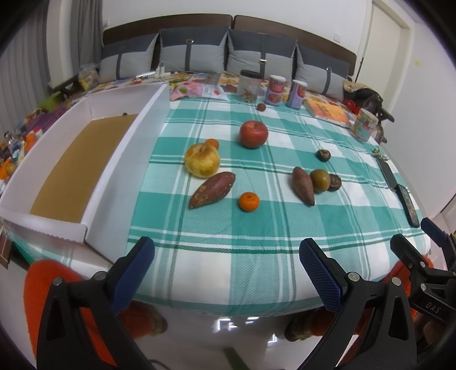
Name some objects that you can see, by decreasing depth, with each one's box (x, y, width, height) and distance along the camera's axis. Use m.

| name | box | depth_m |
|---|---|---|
| gray pillow | [295, 45, 54, 57] | 1.111 |
| gray pillow | [227, 29, 70, 53] | 1.076 |
| gray pillow | [160, 27, 67, 46] | 1.045 |
| gray pillow | [99, 33, 59, 50] | 1.006 |
| orange book | [304, 98, 47, 31] | 0.623 |
| white purple can | [286, 80, 21, 30] | 0.592 |
| clear plastic jar | [236, 70, 26, 33] | 0.558 |
| white purple can | [264, 75, 22, 31] | 0.554 |
| red apple | [239, 120, 29, 29] | 0.374 |
| brownish green round fruit | [310, 169, 21, 24] | 0.311 |
| purple sweet potato | [292, 167, 23, 39] | 0.309 |
| yellow apple | [184, 143, 36, 35] | 0.298 |
| purple sweet potato | [189, 172, 46, 37] | 0.278 |

